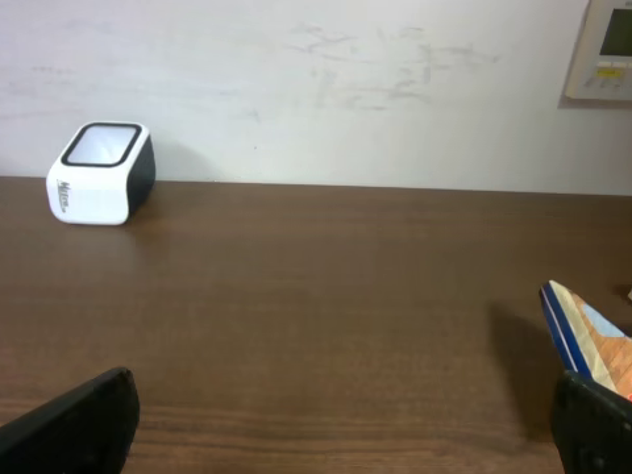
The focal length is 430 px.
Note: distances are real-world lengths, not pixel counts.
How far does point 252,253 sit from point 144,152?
21.8cm

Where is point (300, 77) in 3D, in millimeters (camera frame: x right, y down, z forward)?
(-20, -218, 582)

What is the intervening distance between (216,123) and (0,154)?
31.2cm

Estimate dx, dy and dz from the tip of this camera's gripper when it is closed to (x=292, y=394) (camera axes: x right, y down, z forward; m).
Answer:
(-0.021, 0.076, 0.206)

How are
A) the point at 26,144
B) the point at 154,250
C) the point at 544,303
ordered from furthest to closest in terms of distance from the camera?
the point at 26,144 > the point at 154,250 > the point at 544,303

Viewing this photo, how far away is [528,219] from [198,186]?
0.461m

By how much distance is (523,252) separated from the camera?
47.8 centimetres

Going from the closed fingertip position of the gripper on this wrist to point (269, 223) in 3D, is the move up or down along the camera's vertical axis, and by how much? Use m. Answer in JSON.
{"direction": "up", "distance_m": 0.051}

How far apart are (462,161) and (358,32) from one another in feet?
0.798

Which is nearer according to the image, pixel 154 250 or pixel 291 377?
pixel 291 377

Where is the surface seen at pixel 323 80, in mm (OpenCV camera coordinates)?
(11, -214, 584)

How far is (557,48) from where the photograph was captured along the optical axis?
0.561m

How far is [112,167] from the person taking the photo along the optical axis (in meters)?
0.511

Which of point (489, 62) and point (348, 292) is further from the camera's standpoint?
point (489, 62)

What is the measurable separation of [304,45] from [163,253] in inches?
12.73

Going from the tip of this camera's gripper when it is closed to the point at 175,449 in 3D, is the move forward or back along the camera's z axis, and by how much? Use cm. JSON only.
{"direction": "forward", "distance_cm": 17.0}

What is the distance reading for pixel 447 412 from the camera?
0.942 feet

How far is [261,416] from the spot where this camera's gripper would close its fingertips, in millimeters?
212

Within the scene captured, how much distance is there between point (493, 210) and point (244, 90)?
0.380m

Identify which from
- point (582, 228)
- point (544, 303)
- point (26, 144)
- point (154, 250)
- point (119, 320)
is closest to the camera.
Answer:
point (544, 303)

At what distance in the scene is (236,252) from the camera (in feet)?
1.526

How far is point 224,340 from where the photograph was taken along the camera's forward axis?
13.70 inches

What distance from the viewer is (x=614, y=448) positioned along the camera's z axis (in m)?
0.071

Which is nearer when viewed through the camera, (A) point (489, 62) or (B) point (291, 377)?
(B) point (291, 377)

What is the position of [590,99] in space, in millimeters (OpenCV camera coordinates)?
(401, -201, 594)

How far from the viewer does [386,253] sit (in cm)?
46.8

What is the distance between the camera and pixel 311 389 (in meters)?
0.305
